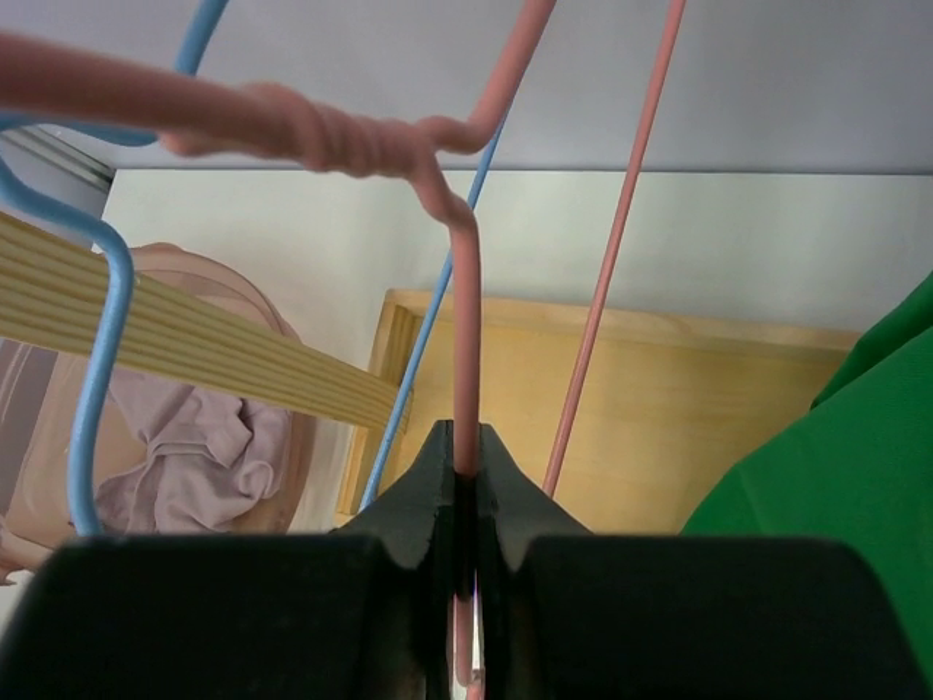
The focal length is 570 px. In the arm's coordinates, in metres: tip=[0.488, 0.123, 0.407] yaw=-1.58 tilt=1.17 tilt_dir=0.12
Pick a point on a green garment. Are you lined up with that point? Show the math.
Green garment: pixel (847, 474)
Where the gripper would land if lowered vertically: (608, 491)
Error right in the picture ≈ 0.129 m
Error up in the picture ≈ -0.005 m (measured in the arm's xy plane; from this camera angle, the point appears above the landing spot)
Picture right, in the arm's axes = (cos(yaw), sin(yaw)) = (cos(-1.58), sin(-1.58)) = (-0.009, -1.000)
Picture up, in the arm's axes = (-sin(yaw), cos(yaw)) = (1.000, -0.009)
Move = error right × picture right + error up × picture up = 0.129 × (-0.009, -1.000) + (-0.005) × (1.000, -0.009) = (-0.006, -0.129) m
Target = tip + move = (0.488, 0.123) + (-0.006, -0.129) = (0.482, -0.006) m
Distance to move = √((-0.006)² + (-0.129)²) = 0.129 m
Lined up (within 0.02 m)? 0.129 ≥ 0.02, so no
